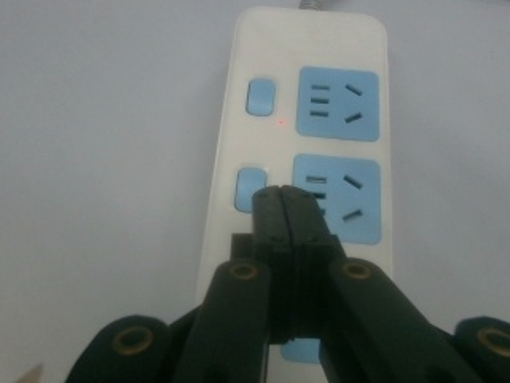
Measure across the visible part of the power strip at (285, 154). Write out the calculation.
Physical size ≈ 6.9 cm
Endpoints: (217, 154), (388, 154)
Apparent size = 388 - 217 = 171 px
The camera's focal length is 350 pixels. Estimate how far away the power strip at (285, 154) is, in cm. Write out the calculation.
Distance = focal length · physical size / apparent size = 350 · 6.9 / 171 = 14.1 cm
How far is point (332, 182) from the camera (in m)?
0.14
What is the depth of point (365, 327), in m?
0.06
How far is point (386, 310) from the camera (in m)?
0.06
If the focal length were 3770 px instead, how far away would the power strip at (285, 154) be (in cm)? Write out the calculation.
Distance = focal length · physical size / apparent size = 3770 · 6.9 / 171 = 152.1 cm
